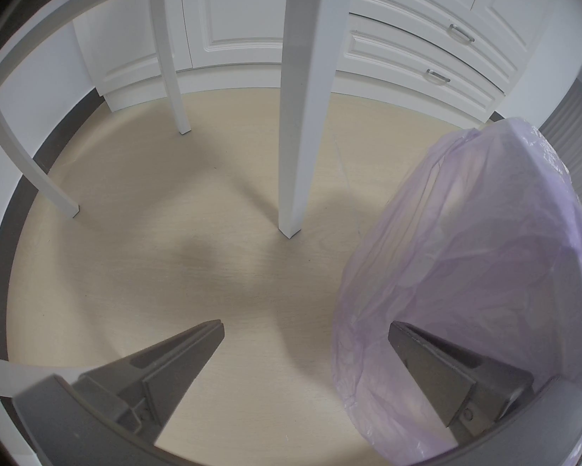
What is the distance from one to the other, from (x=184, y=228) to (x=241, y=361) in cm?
21.0

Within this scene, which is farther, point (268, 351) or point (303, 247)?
point (303, 247)

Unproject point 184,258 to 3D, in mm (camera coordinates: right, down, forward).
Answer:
(-158, 37, 249)

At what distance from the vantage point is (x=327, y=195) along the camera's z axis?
0.32 m

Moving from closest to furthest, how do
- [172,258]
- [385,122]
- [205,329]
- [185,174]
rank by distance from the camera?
[205,329] < [172,258] < [185,174] < [385,122]

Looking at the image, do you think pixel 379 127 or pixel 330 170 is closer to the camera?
pixel 330 170

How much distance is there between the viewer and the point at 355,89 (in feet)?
1.67

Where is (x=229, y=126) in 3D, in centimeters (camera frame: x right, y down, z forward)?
(-15.1, -25.4, 39.6)

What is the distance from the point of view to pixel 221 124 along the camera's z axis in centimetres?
40.0

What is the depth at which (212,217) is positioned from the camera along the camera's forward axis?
11.09 inches

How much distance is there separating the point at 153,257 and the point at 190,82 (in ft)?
1.89

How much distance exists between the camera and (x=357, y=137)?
1.343 ft

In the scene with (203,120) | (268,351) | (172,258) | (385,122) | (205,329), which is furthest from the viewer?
(385,122)

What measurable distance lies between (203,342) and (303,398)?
7.63 inches

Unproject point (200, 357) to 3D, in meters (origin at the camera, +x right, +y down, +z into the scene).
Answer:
(-0.043, 0.058, 0.071)

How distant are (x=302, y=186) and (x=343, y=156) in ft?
0.81

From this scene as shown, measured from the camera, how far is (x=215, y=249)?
0.849 ft

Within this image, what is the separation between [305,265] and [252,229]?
9.6cm

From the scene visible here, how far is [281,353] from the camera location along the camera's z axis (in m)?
0.20

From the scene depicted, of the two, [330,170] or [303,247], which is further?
[330,170]

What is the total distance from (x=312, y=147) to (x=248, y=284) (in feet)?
0.61

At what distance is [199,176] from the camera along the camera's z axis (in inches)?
12.64

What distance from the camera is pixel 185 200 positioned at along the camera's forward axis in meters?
0.29
